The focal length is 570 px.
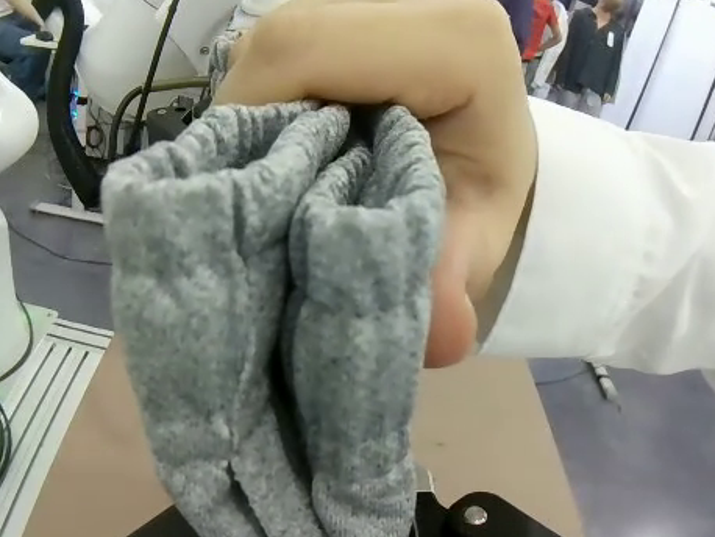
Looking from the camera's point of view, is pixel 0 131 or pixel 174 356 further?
pixel 0 131

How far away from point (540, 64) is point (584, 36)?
0.44 meters

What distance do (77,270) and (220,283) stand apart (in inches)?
97.62

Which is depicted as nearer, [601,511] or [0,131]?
[0,131]

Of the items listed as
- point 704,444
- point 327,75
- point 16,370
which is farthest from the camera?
point 704,444

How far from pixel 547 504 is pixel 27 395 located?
71.6 cm

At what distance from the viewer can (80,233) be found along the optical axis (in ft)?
8.14

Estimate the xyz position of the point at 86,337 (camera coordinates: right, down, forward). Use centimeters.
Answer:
(-43.9, 11.2, 84.3)

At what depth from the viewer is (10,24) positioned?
227.2 cm

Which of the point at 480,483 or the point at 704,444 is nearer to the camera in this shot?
the point at 480,483

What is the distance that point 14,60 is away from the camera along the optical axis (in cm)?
225.8

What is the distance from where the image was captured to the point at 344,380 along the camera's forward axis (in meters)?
0.07

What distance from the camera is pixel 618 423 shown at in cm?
213.0

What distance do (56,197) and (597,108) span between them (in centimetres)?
390.3

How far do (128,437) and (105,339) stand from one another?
347mm

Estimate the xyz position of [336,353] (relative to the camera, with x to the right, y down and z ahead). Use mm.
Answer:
(-3, 11, 70)

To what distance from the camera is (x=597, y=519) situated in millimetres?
1683

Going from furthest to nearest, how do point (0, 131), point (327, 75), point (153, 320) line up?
point (0, 131) → point (327, 75) → point (153, 320)

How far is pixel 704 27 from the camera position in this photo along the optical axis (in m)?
4.52

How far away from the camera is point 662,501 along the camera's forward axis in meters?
1.79

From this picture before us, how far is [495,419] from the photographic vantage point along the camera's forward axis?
720mm

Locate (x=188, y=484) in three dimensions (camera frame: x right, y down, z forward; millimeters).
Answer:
(-23, 29, 71)

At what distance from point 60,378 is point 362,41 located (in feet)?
2.64
